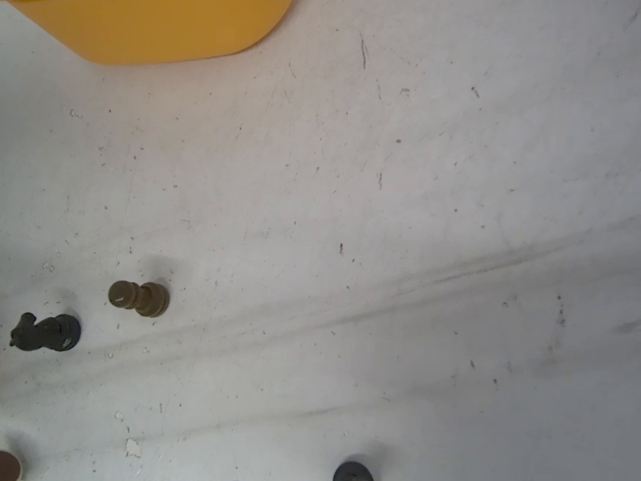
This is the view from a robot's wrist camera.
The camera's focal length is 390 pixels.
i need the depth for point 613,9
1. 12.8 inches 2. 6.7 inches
2
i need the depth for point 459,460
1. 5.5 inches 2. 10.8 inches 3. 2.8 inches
1
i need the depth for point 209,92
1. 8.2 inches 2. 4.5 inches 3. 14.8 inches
1
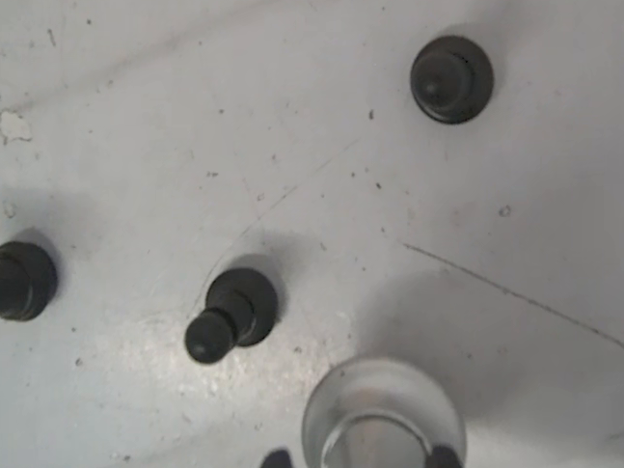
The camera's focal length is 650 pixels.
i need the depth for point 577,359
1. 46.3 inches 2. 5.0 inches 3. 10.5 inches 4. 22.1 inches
2
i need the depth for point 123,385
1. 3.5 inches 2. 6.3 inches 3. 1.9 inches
2
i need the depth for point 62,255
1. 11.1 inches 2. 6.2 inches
2
